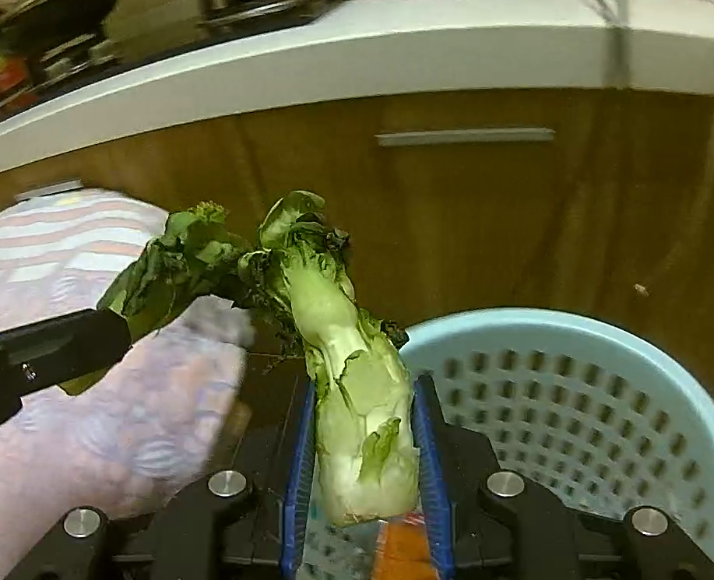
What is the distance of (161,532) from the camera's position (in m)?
0.064

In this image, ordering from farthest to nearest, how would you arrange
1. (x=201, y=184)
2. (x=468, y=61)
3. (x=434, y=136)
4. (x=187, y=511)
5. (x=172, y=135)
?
1. (x=201, y=184)
2. (x=172, y=135)
3. (x=434, y=136)
4. (x=468, y=61)
5. (x=187, y=511)

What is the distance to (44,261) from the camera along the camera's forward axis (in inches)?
15.20

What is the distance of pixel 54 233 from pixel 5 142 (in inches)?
7.08

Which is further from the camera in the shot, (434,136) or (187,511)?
(434,136)

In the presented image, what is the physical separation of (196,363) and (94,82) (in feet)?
1.259

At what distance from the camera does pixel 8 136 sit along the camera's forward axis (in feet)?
1.479

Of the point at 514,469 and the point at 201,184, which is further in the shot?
the point at 201,184

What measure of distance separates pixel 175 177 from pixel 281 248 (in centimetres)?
39.0

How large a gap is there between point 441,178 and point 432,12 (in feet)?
0.485

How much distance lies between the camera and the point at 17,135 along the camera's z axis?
448mm

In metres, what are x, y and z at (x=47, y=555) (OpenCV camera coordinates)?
(-0.049, 0.042, 0.055)

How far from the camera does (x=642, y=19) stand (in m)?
0.278

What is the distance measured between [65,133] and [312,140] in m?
0.283

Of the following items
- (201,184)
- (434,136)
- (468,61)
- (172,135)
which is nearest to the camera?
(468,61)

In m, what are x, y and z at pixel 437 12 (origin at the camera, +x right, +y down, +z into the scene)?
(0.067, -0.233, 0.352)

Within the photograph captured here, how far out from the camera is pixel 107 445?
0.238 metres

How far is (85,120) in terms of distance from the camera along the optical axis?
0.417 metres

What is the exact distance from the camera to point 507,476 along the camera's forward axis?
0.258ft

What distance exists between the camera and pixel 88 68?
562 mm

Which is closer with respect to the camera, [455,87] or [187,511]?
[187,511]

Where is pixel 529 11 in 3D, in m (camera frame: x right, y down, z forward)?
(0.137, -0.223, 0.319)

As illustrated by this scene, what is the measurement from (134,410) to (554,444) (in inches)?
12.54
